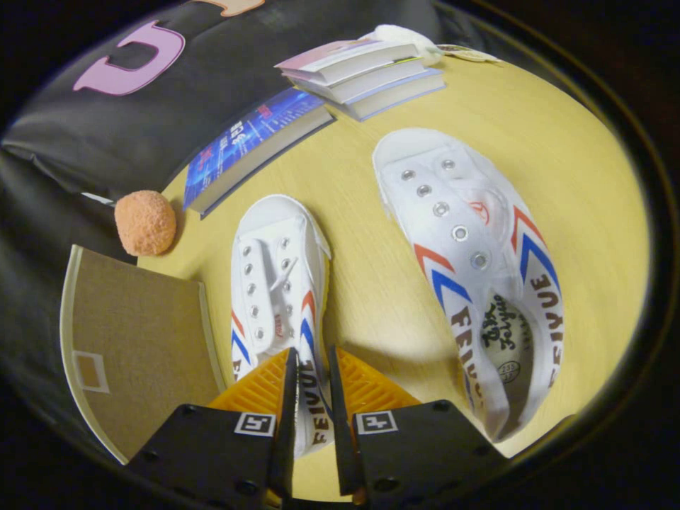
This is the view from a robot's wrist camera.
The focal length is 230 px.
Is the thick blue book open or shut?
Shut
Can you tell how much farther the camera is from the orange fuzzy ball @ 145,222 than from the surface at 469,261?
17.0 cm
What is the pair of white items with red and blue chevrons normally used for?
Wearing on the feet
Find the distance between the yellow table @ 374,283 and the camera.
17.4 cm
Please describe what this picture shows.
A fisheye view shows a gripper with black and orange fingers in front of a pair of white shoes with red and blue markings on a light wooden surface, with several books, a fuzzy orange ball and a brown panel nearby.
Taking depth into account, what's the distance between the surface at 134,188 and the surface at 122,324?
64.2 cm
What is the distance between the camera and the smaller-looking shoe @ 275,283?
16.0 cm
